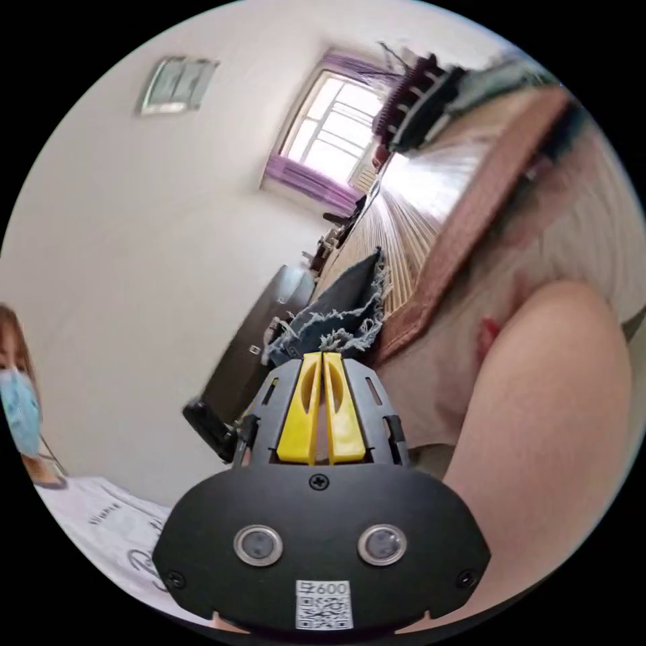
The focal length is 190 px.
4 feet — is pixel (x=194, y=435) closer than that to the camera? True or false?
False.
If you stretched a string from pixel (x=194, y=435) straight to pixel (x=252, y=383), how long would it be, in feet? Tell me briefly.
About 3.2 feet.
Where along the depth axis is pixel (x=252, y=383), counting from the camera, in feet? Tell me briefly.
Roughly 7.1 feet.
